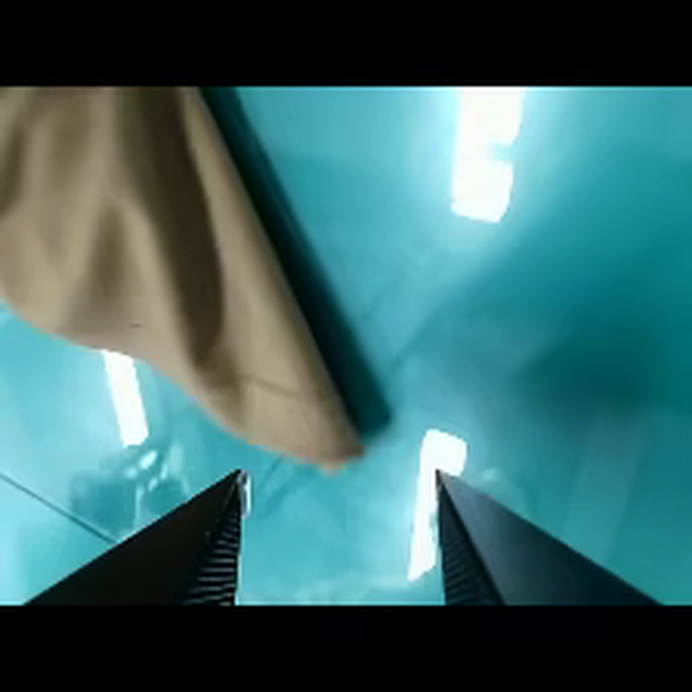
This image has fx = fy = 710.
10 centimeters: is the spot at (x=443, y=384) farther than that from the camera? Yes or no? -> yes
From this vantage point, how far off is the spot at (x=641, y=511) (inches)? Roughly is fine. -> 6 inches
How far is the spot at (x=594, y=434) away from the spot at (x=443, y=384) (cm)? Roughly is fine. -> 4 centimeters
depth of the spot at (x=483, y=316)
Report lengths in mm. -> 161 millimeters
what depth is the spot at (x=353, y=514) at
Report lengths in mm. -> 223 millimeters
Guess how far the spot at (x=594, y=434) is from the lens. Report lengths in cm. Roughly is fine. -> 16 centimeters
